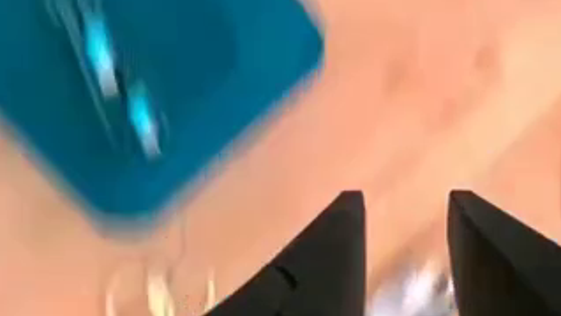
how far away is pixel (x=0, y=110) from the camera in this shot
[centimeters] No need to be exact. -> 26 centimeters, roughly.
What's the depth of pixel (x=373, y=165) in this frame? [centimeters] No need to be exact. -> Somewhere near 36 centimeters.
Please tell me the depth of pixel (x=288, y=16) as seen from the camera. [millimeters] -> It's about 315 millimeters away.
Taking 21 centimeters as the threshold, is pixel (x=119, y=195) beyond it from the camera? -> yep
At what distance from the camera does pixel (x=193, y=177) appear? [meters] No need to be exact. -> Estimated at 0.31 meters.
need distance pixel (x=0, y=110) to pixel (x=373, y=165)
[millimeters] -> Straight line: 205 millimeters.
